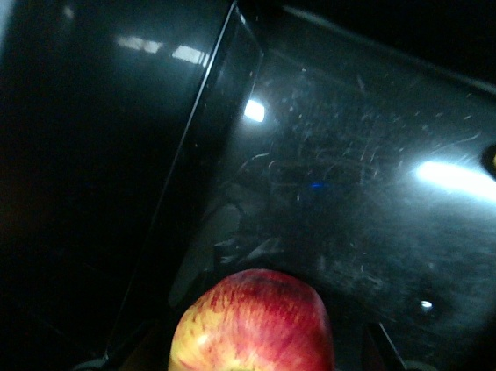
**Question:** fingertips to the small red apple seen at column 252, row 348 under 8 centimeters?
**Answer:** yes

